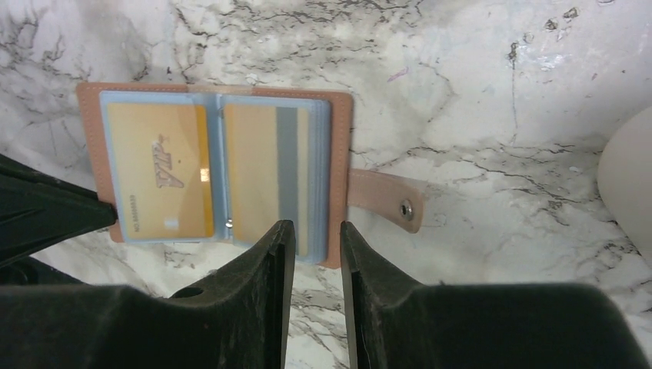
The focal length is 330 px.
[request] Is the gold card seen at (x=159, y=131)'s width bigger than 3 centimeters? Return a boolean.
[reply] true
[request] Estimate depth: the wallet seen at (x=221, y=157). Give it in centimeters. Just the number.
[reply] 19.9
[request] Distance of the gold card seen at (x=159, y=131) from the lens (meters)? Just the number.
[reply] 0.191
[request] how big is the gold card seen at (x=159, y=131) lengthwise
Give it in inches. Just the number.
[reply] 3.4
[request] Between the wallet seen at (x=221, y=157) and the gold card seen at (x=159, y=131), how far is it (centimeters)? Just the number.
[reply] 3.7
